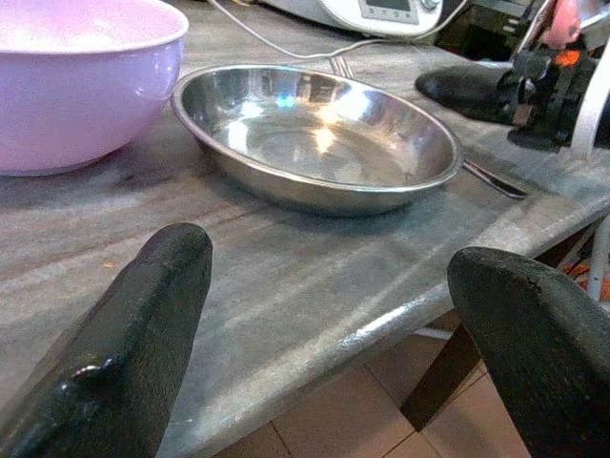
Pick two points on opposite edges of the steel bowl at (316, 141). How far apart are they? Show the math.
Real size: about 13.8 cm
Edge pixels: (176, 114), (457, 170)
Size in the image = sqrt((457 - 176)^2 + (170 - 114)^2) = 287 px
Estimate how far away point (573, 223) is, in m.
0.23
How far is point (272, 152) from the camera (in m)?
0.22
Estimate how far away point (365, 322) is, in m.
0.14
